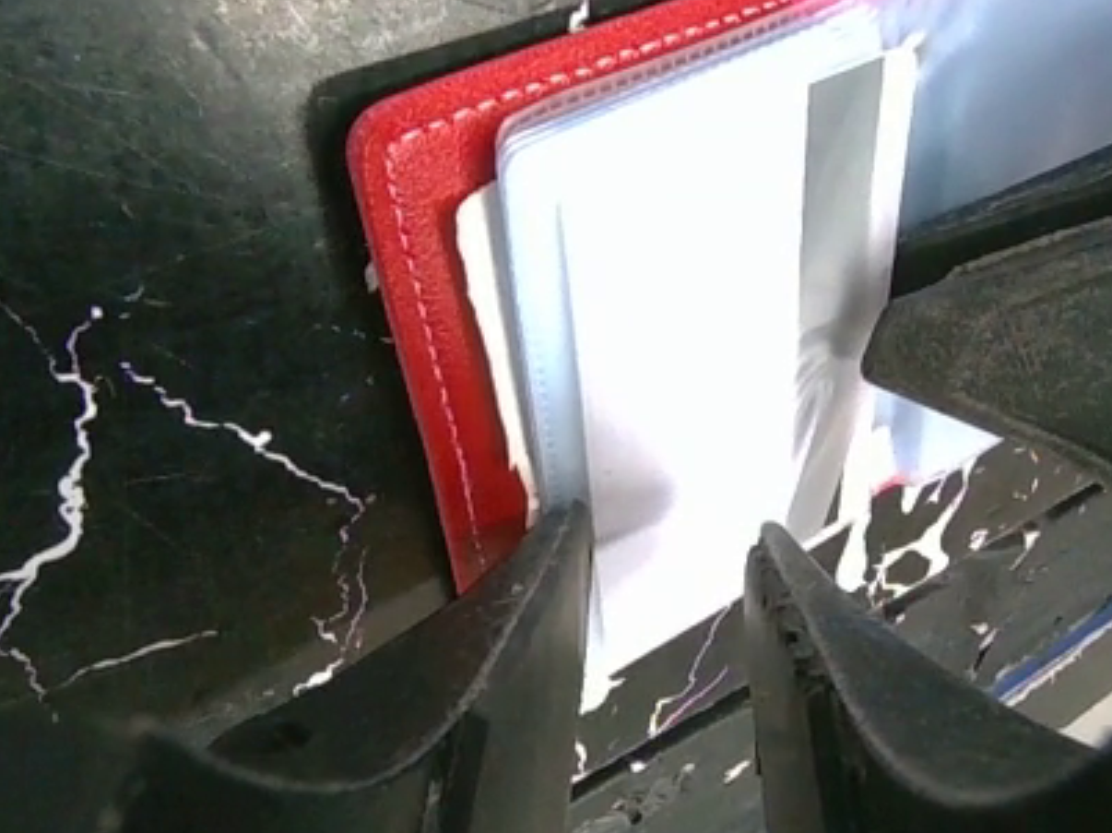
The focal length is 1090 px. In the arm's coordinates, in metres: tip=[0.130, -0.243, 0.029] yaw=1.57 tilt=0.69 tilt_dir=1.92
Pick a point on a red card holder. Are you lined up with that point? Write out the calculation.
Red card holder: pixel (427, 142)
Spot straight below the gripper: (635, 514)
Gap right in the picture ≈ -0.021 m
Gap up in the picture ≈ 0.060 m
Picture right, in the arm's axes = (cos(yaw), sin(yaw)) = (cos(1.57), sin(1.57)) = (0.001, 1.000)
Picture up, in the arm's axes = (-sin(yaw), cos(yaw)) = (-1.000, 0.001)
Move = gap right · picture right + gap up · picture up = -0.021 · (0.001, 1.000) + 0.060 · (-1.000, 0.001) = (-0.060, -0.021) m
Goal = tip + move = (0.130, -0.243) + (-0.060, -0.021) = (0.070, -0.264) m
Length of the move = √((-0.060)² + (-0.021)²) = 0.064 m
Lined up (within 0.02 m)? 0.064 ≥ 0.02, so no
